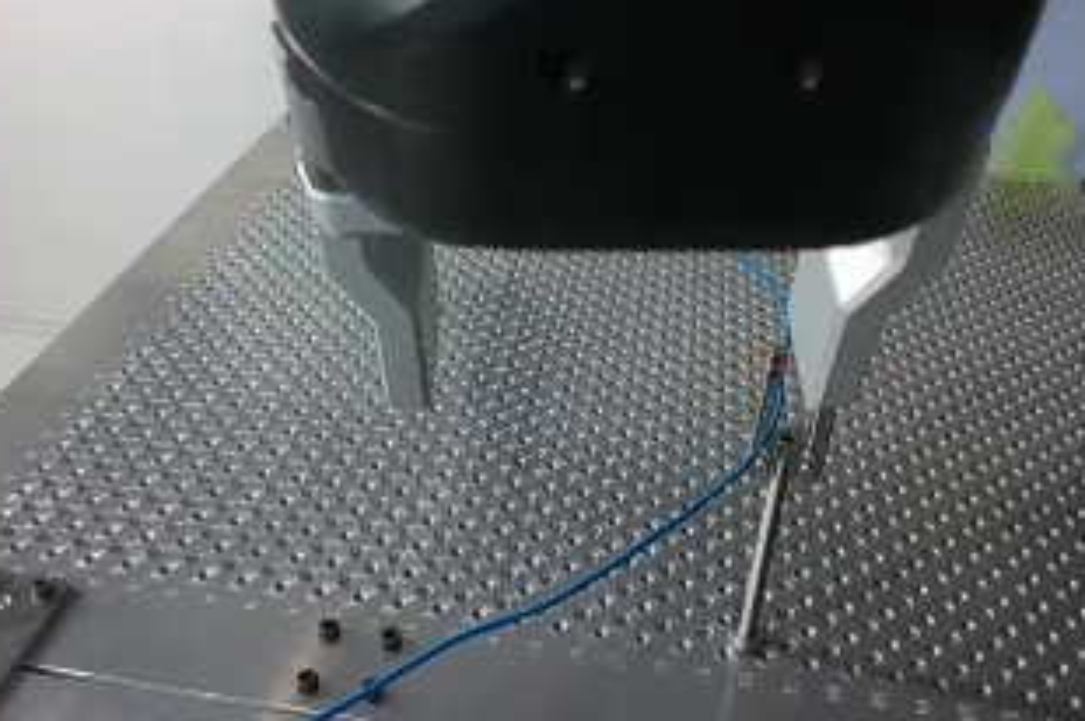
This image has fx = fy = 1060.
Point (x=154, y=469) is 0.000 meters above the work surface.
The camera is 0.396 meters above the work surface.
